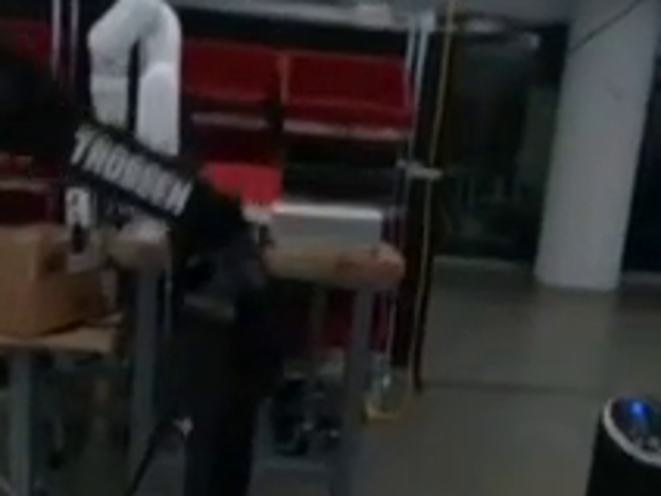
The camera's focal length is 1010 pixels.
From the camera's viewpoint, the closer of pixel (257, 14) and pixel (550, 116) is pixel (257, 14).
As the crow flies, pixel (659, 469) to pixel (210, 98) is 3.68 m.
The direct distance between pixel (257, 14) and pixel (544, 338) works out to 2.57 m.
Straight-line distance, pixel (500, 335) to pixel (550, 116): 1.33 m.
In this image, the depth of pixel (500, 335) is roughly 6.15 m.
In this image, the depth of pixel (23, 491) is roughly 3.19 m.
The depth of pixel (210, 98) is 4.77 m.
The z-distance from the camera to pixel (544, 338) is 6.15 m.
